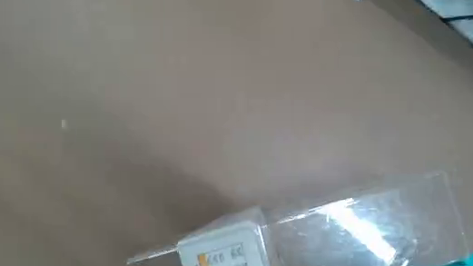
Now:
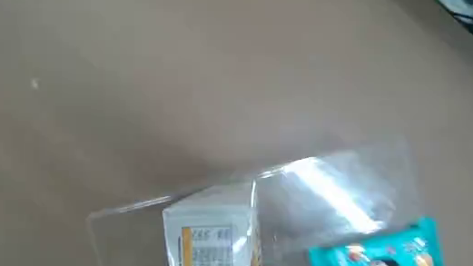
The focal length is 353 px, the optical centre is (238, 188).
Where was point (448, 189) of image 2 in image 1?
out of view
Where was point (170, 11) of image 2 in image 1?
[198, 51]
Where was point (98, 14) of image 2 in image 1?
[128, 56]
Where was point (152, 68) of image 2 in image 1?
[181, 106]
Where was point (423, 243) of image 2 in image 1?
out of view
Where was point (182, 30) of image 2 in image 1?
[210, 69]
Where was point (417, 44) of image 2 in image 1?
[443, 77]
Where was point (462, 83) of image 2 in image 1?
out of view
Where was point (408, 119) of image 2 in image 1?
[438, 150]
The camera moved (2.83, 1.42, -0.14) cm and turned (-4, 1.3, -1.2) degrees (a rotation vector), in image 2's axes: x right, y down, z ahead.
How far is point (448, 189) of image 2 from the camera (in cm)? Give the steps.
Same point in image 1: out of view, so can't triangulate
Depth by eye ≈ 44.6 cm
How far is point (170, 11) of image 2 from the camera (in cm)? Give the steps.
Same point in image 1: (198, 51)
Lens distortion: small
Without the rotation = (198, 51) rotated by (4, -1.3, 1.2) degrees = (192, 20)
Parallax in x = 192 − 170 = 22 px
Pixels from centre = 192 − 238 = -46 px
Depth = (focal length × move right − pixels from centre × move ahead) ÷ parallax = (353 × 2.83 − (-46) × (-0.14)) ÷ 22 = (998.99 − 6.44) ÷ 22 = 992.55 ÷ 22 = 45.1 cm
